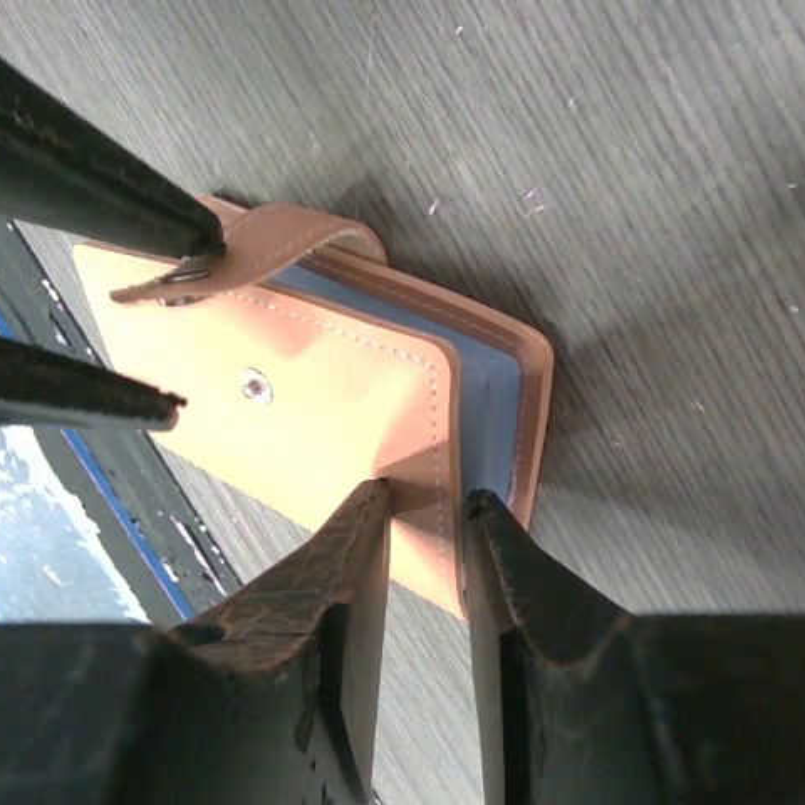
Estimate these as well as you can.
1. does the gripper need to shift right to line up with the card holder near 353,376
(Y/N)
N
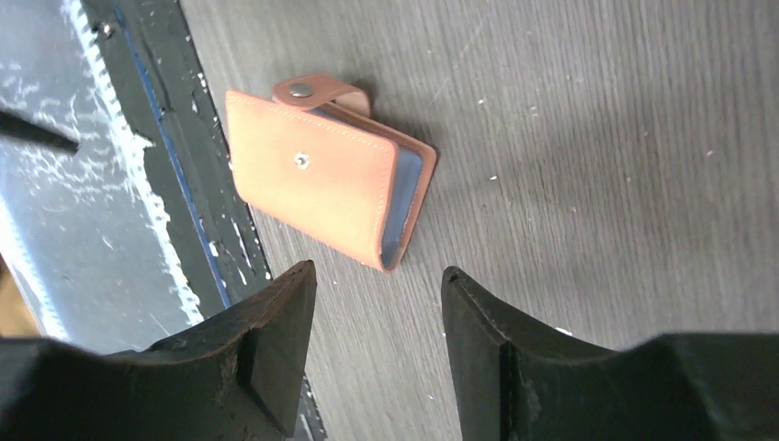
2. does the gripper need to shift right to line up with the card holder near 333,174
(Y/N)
N
